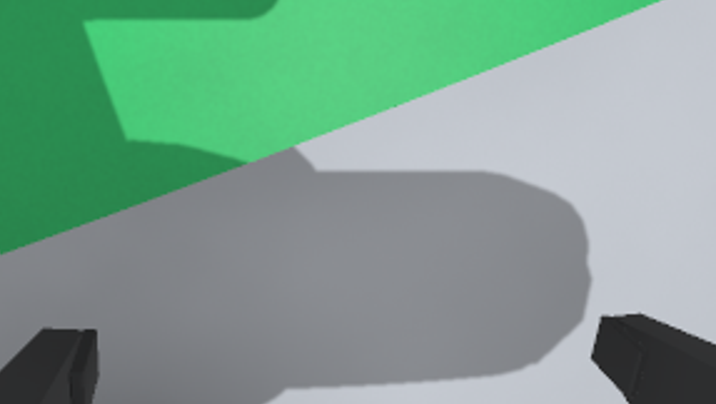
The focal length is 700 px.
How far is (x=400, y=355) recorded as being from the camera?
0.474 feet

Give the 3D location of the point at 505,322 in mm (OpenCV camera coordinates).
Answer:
(32, 26, 148)

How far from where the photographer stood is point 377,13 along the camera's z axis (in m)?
0.083

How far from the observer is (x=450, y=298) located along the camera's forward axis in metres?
0.143

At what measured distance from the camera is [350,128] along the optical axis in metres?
0.127

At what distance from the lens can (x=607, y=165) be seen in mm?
142

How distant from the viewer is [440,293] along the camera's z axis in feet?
0.465

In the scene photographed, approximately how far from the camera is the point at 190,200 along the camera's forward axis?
0.124m

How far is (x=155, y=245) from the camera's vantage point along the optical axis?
12.5 cm

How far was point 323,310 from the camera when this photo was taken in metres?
0.137

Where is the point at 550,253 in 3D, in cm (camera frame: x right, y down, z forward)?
(4.1, 1.1, 14.5)

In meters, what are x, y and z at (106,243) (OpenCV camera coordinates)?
(-0.046, 0.008, 0.123)
